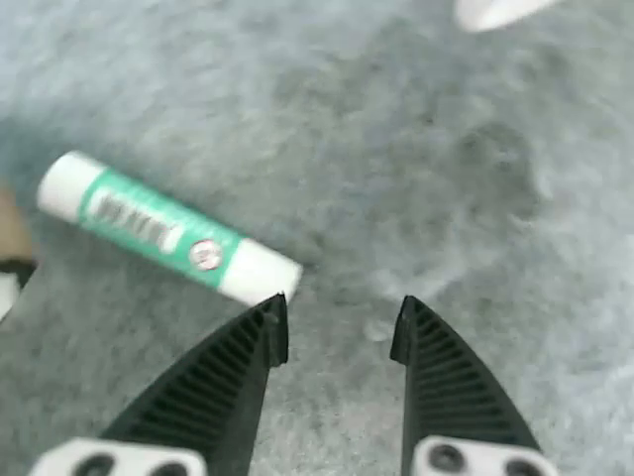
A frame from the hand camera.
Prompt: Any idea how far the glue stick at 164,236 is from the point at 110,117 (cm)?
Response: Approx. 4.3 centimetres

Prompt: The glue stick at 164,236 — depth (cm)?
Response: Approx. 14.6 centimetres

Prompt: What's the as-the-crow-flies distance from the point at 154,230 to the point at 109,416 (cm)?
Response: Approx. 7.6 centimetres

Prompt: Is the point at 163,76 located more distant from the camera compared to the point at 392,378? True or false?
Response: False

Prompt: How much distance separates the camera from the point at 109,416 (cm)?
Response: Approx. 16.7 centimetres

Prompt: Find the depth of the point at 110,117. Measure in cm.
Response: Approx. 14.6 centimetres

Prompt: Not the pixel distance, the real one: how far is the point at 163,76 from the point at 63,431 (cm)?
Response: Approx. 13.4 centimetres

